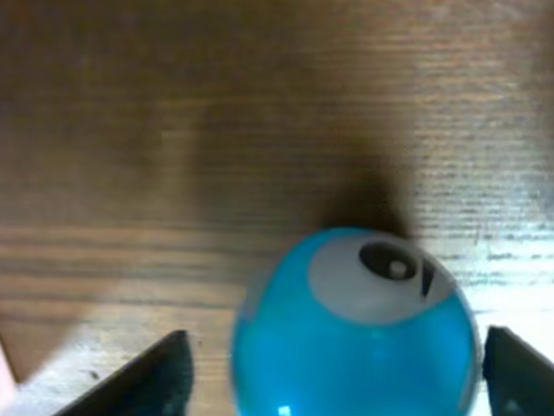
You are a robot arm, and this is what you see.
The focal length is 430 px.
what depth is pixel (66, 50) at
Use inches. 5 inches
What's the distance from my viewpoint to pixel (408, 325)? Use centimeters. 8 centimeters
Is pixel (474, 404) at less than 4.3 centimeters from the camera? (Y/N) N
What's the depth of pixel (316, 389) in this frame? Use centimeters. 8 centimeters
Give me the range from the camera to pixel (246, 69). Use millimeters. 116 millimeters
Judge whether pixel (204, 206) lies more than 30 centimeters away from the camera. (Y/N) N
